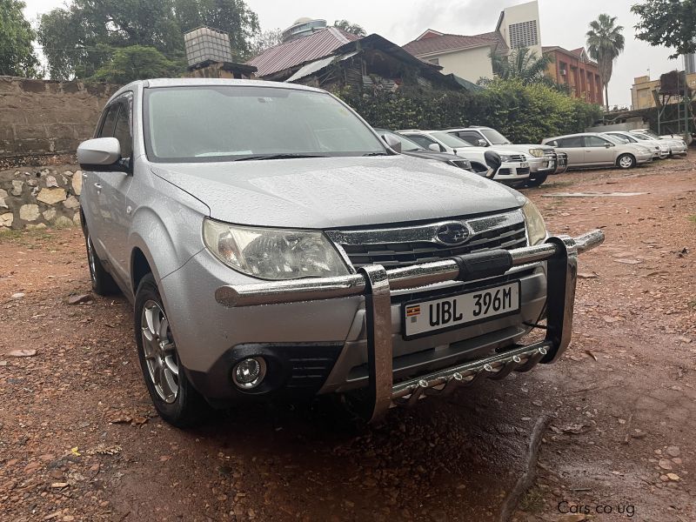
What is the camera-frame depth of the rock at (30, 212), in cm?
878.1
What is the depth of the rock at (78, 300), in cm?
491.8
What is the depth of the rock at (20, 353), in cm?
371.7
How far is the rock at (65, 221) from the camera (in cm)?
908.6
